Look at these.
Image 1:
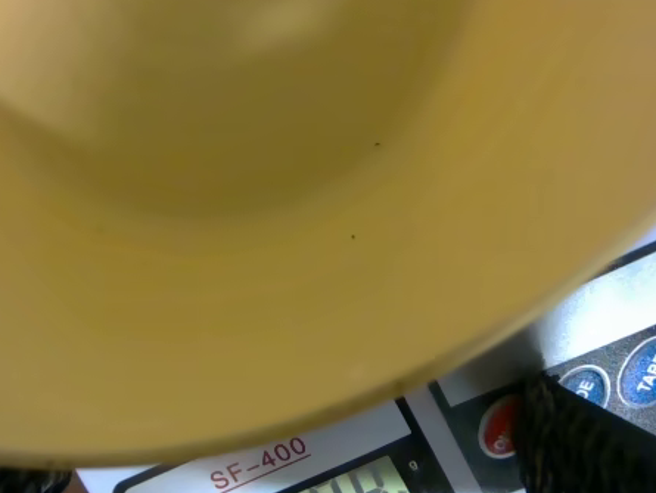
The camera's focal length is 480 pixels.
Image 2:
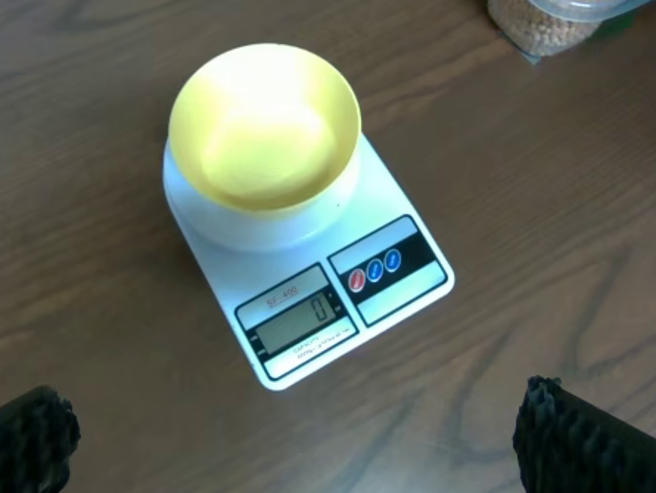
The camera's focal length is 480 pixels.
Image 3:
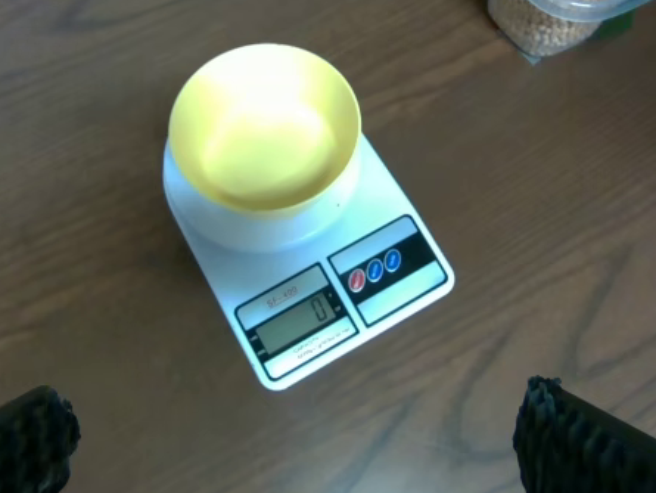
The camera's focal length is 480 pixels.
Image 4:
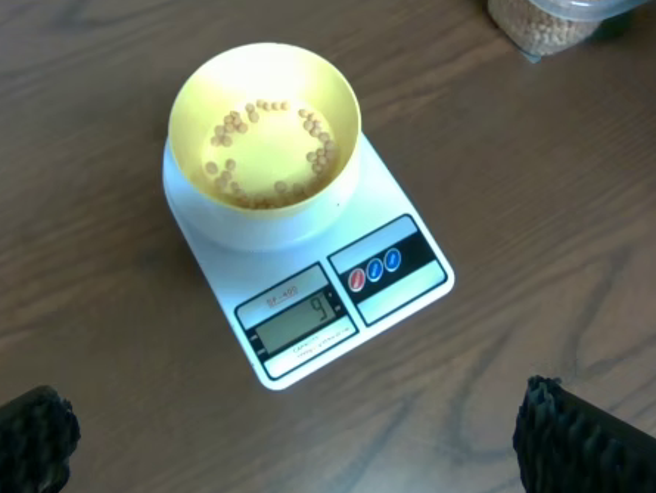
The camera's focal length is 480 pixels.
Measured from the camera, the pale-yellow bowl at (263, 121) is 34.2cm away.
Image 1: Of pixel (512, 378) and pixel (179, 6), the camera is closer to pixel (179, 6).
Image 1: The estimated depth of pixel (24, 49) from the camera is 7.4cm.
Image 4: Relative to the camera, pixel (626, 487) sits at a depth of 7.4cm.
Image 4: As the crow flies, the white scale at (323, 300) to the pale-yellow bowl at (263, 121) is 13.4cm.
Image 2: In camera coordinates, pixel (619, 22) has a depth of 43.0cm.
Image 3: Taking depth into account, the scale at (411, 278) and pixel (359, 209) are 6.1cm apart.
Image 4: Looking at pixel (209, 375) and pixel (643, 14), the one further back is pixel (643, 14).
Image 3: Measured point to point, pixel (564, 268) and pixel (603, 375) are 7.7cm apart.
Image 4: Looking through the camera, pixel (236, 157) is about 33.3cm away.
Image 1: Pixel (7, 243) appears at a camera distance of 5.8cm.
